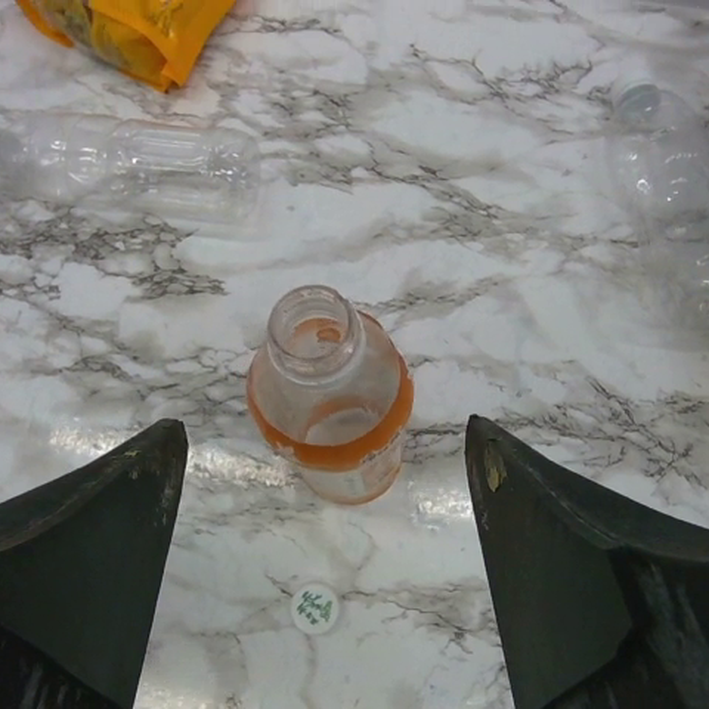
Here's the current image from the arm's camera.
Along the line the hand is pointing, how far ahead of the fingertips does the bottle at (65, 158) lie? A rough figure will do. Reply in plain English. In the pointing direction, the distance still to close between the jaws and the bottle at (65, 158) is 33cm.
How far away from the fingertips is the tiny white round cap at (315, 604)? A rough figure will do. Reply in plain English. The distance from the fingertips to the tiny white round cap at (315, 604) is 24cm.
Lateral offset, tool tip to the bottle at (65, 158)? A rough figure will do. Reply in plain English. The sideways correction needed to align the end effector with the bottle at (65, 158) is 21cm left.
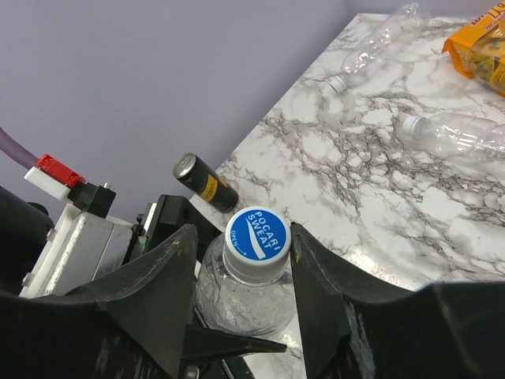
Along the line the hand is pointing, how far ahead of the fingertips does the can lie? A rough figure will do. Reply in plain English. In the pointing direction, the distance still to close between the jaws and the can is 30cm.
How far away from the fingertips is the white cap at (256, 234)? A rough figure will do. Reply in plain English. The distance from the fingertips to the white cap at (256, 234) is 2cm.
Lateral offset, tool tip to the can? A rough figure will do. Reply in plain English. The sideways correction needed to align the end effector with the can is 10cm left.
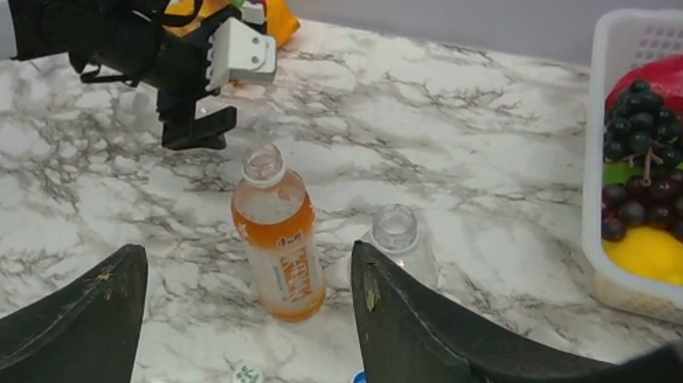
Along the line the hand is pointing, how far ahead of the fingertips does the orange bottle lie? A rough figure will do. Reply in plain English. In the pointing direction, the distance still to close between the jaws and the orange bottle is 15cm.
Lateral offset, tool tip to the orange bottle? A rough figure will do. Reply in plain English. The sideways correction needed to align the end effector with the orange bottle is 1cm right.
